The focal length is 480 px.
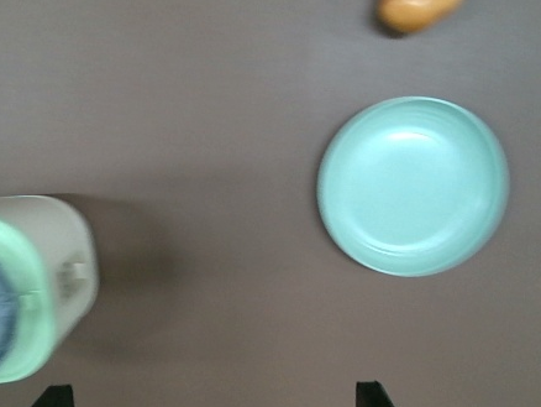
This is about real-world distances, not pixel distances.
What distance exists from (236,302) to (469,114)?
34.0 centimetres

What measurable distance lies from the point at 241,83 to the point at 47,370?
0.441m

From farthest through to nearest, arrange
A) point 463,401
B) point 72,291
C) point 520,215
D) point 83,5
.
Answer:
1. point 463,401
2. point 520,215
3. point 83,5
4. point 72,291

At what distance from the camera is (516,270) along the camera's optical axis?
0.572 meters

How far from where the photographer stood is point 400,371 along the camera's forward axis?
596 mm

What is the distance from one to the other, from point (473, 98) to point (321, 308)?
0.297m

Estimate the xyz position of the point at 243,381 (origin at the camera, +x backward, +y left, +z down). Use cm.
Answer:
(-60.1, 3.4, 22.7)

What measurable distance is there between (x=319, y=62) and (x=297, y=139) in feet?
0.285

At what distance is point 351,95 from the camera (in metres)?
0.536

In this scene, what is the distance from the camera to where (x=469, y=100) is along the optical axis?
0.536m

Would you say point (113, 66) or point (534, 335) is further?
point (534, 335)

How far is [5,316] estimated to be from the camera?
0.400 meters

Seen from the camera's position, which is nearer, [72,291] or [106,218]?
[72,291]

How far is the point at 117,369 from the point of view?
1.967 ft

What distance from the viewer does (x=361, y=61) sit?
529 millimetres

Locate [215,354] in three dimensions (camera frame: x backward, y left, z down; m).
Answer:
(-0.594, 0.070, 0.191)

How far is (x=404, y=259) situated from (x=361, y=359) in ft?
0.465

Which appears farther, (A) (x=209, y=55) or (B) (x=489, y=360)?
(B) (x=489, y=360)

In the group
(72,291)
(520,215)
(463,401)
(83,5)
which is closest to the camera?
(72,291)

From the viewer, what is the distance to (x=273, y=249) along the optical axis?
569 mm

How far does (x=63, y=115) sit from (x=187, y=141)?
0.480 feet

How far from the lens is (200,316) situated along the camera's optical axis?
58.5 centimetres

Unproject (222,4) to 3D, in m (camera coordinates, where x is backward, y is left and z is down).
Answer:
(-0.519, 0.052, -0.216)
